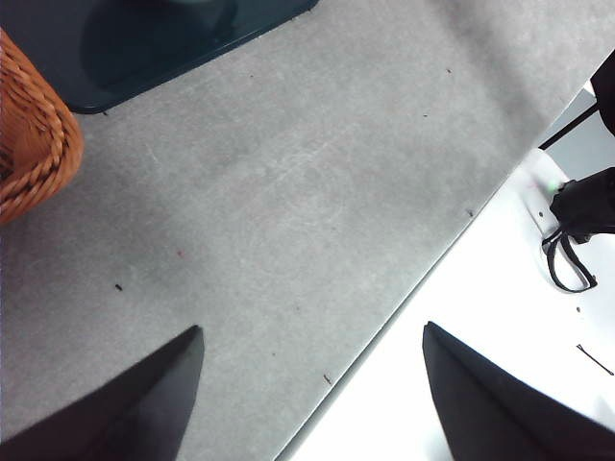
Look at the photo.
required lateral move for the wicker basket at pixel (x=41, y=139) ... left
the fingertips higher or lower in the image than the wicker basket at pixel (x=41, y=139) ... lower
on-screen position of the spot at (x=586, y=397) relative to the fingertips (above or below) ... below
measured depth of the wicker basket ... 0.234 m
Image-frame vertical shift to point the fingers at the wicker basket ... up
